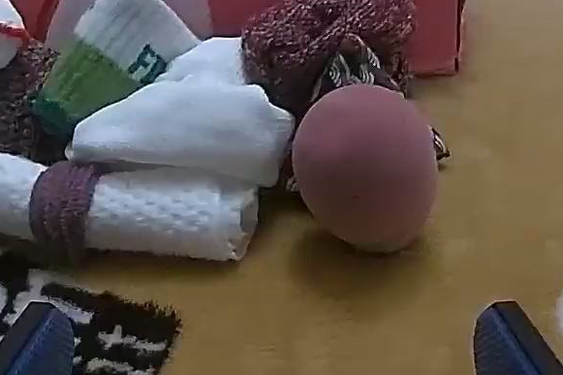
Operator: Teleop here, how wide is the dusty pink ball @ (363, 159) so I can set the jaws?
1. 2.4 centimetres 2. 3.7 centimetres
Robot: 2. 3.7 centimetres
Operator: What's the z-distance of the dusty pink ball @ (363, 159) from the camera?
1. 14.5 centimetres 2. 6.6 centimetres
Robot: 1. 14.5 centimetres
